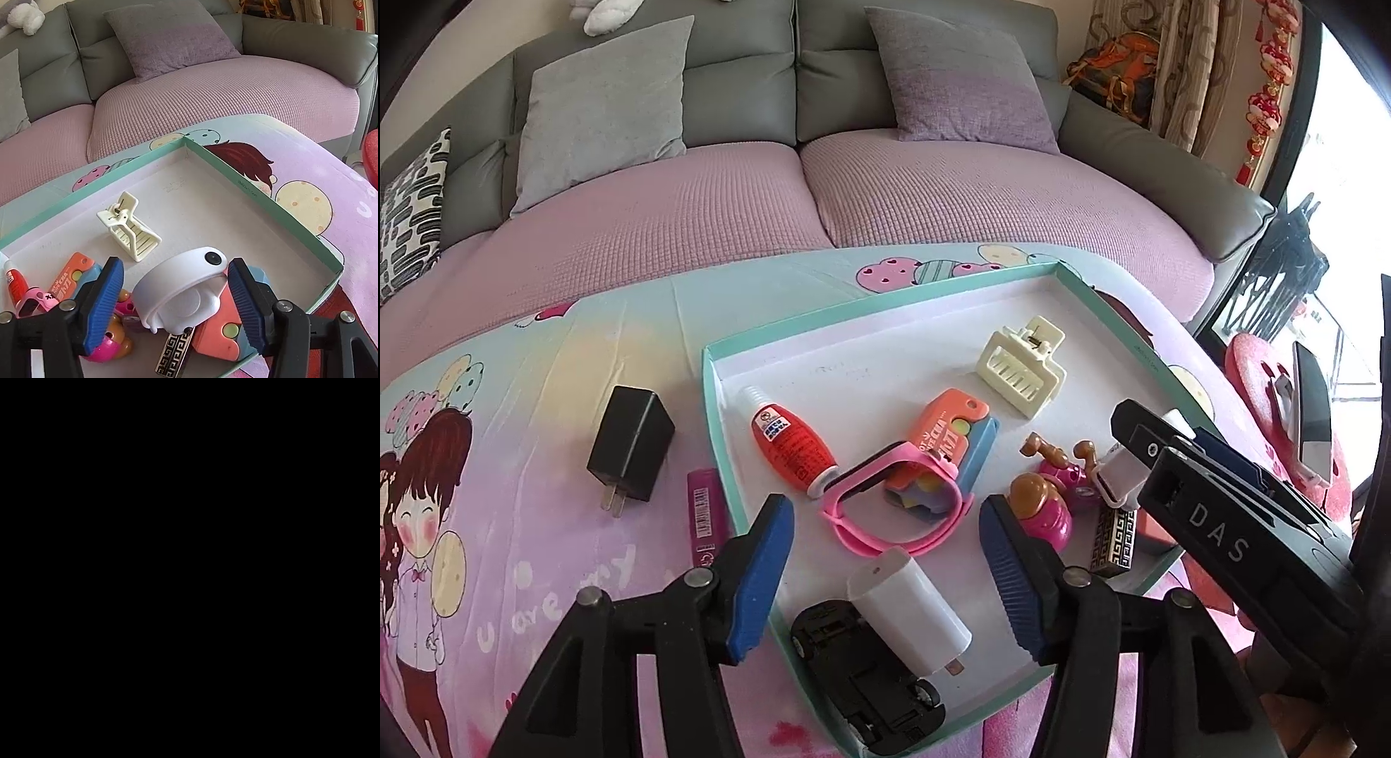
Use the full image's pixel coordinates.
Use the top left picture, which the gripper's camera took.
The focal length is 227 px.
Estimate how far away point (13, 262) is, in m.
0.230
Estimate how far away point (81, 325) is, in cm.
6.9
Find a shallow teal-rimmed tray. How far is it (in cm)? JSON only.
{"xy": [264, 200], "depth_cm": 18.6}
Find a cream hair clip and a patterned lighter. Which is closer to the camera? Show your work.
Cream hair clip: at (131, 229), depth ≈ 18.9 cm
Patterned lighter: at (175, 357), depth ≈ 11.9 cm
Depths: 11.9 < 18.9
Answer: patterned lighter
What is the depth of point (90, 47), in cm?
73.1
